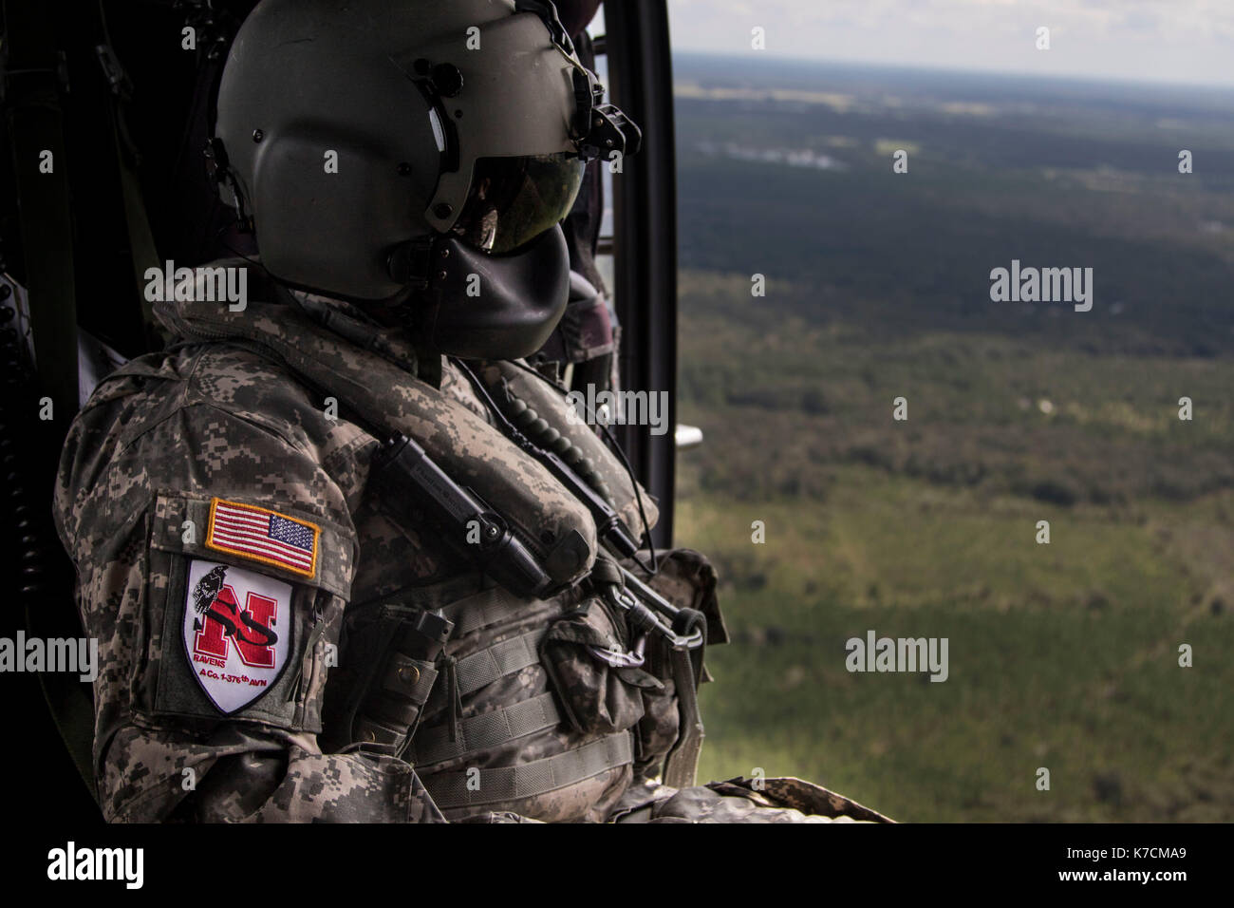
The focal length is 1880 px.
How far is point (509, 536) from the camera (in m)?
1.423
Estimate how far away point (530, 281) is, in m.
1.491
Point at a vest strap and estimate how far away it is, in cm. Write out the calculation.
Location: (530, 773)
Edge pixels: (433, 798), (633, 748)
Size in pixels = √((633 - 433)² + (798 - 748)²) = 206 px
Physical size ≈ 15.7 cm
Depth = focal length · physical size / size in pixels = 1880 · 15.7 / 206 = 143.3 cm
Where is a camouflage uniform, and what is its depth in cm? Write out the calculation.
Location: (340, 599)
Edge pixels: (74, 432), (876, 816)
Size in pixels = √((876 - 74)² + (816 - 432)²) = 889 px
Physical size ≈ 65.2 cm
Depth = focal length · physical size / size in pixels = 1880 · 65.2 / 889 = 137.9 cm
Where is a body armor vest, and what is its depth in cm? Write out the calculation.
Location: (451, 619)
Edge pixels: (233, 263), (613, 802)
Size in pixels = √((613 - 233)² + (802 - 263)²) = 659 px
Physical size ≈ 50.3 cm
Depth = focal length · physical size / size in pixels = 1880 · 50.3 / 659 = 143.5 cm
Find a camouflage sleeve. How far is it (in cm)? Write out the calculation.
Location: (214, 619)
Edge pixels: (140, 393), (276, 820)
Size in pixels = √((276 - 140)² + (820 - 393)²) = 448 px
Physical size ≈ 30.7 cm
Depth = focal length · physical size / size in pixels = 1880 · 30.7 / 448 = 128.8 cm
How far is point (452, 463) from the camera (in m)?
1.436
